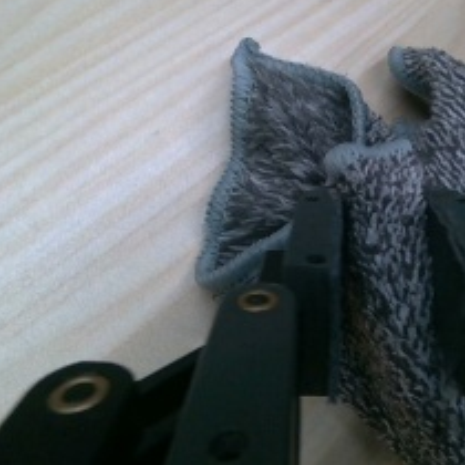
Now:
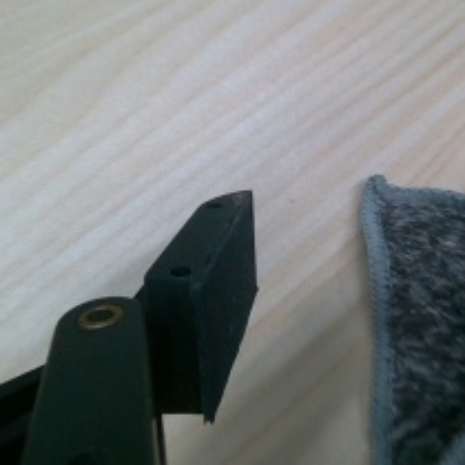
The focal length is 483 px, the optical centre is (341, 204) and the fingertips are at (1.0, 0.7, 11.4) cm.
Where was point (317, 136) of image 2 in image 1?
[188, 71]
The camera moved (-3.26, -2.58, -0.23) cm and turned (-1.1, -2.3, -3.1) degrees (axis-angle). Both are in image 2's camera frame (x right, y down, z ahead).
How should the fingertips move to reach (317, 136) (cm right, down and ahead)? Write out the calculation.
In image 1: (188, 71)
Lens distortion: small
Without the rotation = (188, 71) rotated by (1.1, 2.3, 3.1) degrees = (216, 55)
Parallax in x = 216 - 317 = -101 px
Pixels from centre = 216 - 341 = -125 px
Depth = (focal length * move right - pixels from centre * move ahead) / parallax = (483 * (-3.26) - (-125) * (-0.23)) / (-101) = (-1574.58 - 28.75) / (-101) = -1603.33 / (-101) = 15.9 cm
Right of the camera = (x - centre x) * depth / focal length = (317 - 341) * 15.9 / 483 = -0.8 cm
Down from the camera = (y - centre y) * depth / focal length = (136 - 204) * 15.9 / 483 = -2.2 cm
Offset = (right, down, depth) - fingertips = (-0.8, -2.2, 15.9) - (1.0, 0.7, 11.4) = (-1.8, -2.9, 4.5) cm
Between the fingers? no
